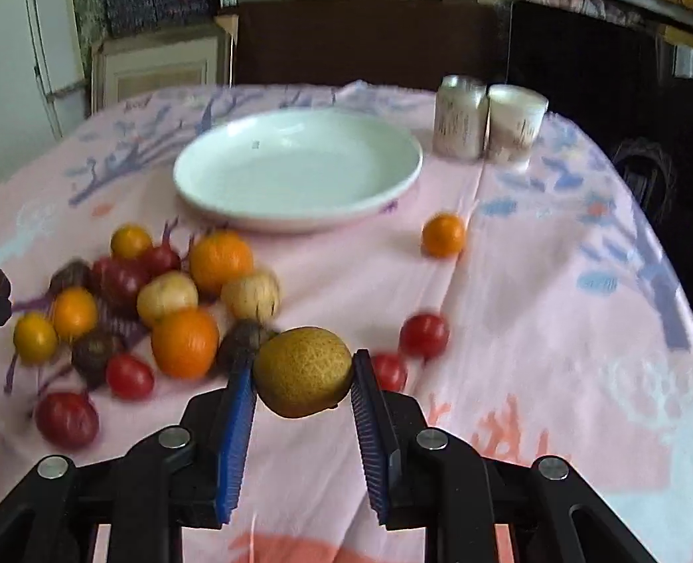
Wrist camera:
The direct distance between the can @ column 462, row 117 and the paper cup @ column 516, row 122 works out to 6.4 cm.
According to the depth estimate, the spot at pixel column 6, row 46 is 86.9 cm from the camera.
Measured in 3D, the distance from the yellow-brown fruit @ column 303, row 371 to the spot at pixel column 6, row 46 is 161.9 cm.
